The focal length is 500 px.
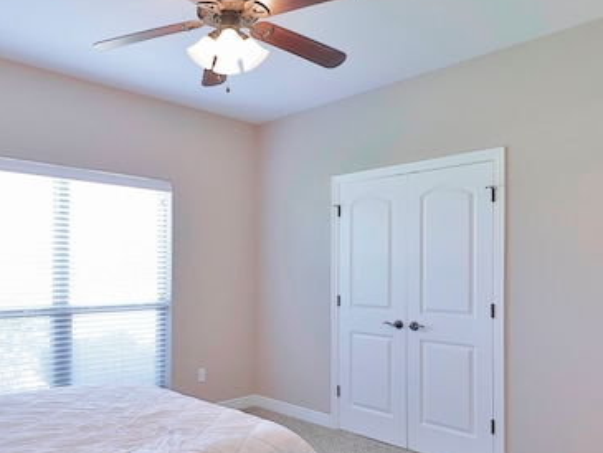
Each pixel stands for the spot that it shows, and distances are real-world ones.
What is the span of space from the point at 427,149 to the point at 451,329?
4.33ft

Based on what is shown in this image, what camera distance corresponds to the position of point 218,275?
460 centimetres

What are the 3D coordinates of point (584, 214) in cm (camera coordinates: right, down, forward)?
(163, -6, 320)

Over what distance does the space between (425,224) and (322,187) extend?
1.03 m

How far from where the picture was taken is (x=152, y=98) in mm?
4170

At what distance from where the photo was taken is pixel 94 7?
8.79 ft

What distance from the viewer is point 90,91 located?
148 inches

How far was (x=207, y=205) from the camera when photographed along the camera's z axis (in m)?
4.56

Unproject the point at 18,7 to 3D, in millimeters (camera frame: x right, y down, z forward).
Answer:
(-1547, -1195, 2639)

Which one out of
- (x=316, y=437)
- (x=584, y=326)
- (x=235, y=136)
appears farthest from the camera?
(x=235, y=136)

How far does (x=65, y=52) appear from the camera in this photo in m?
3.21

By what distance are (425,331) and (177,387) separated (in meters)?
2.10

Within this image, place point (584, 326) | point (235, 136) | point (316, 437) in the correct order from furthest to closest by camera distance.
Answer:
point (235, 136)
point (316, 437)
point (584, 326)

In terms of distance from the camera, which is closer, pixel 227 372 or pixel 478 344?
pixel 478 344

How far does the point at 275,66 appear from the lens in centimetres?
363

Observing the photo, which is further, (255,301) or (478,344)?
(255,301)

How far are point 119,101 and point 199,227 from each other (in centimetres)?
126

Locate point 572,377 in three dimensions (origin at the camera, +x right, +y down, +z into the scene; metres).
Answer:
(1.59, 0.91, 3.16)

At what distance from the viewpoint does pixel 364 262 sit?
417 centimetres

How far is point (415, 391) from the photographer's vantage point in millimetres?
3795

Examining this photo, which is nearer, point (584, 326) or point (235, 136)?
point (584, 326)

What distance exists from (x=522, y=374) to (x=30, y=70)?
12.9ft

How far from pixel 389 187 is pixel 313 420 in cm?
212
